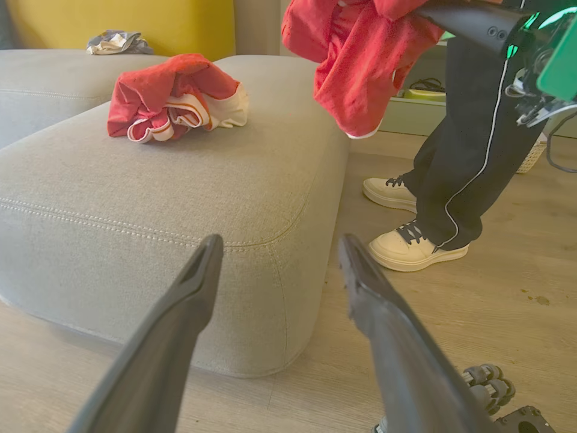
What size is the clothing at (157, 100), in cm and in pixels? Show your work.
Real span: about 19.5 cm
Edges: (109, 110), (241, 84)
Span in the image = sqrt((241 - 109)^2 + (110 - 84)^2) = 135 px
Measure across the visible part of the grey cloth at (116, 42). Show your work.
Real span: about 19.4 cm
Edges: (88, 42), (146, 42)
Span in the image = 146 - 88 = 58 px
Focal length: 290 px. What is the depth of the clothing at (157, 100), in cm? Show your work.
Depth = focal length * real span / span in the image = 290 * 19.5 / 135 = 41.9 cm
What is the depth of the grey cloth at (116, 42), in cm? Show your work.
Depth = focal length * real span / span in the image = 290 * 19.4 / 58 = 97.0 cm
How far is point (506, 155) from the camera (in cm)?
54.0
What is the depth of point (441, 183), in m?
0.645
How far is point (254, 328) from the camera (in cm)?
35.1
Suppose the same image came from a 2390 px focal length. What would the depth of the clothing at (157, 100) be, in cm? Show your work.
Depth = focal length * real span / span in the image = 2390 * 19.5 / 135 = 345.2 cm
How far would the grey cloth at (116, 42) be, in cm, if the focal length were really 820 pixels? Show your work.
Depth = focal length * real span / span in the image = 820 * 19.4 / 58 = 274.3 cm
